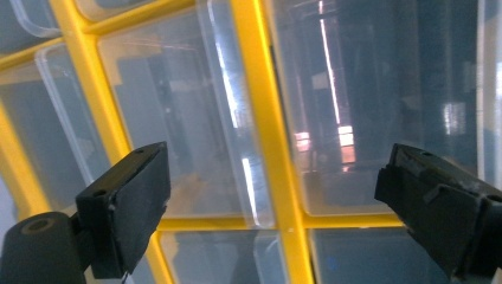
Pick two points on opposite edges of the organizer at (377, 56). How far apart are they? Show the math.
True size ≈ 7.9 cm
Edges: (285, 107), (474, 106)
Size in the image = √((474 - 285)² + (107 - 106)²) = 189 px
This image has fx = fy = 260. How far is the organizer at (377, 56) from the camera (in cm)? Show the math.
Distance = focal length × true size / size in the image = 260 × 7.9 / 189 = 10.9 cm
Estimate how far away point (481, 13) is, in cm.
9.6
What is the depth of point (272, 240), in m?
0.14
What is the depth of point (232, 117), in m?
0.12
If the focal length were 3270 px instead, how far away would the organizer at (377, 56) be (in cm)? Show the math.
Distance = focal length × true size / size in the image = 3270 × 7.9 / 189 = 136.7 cm
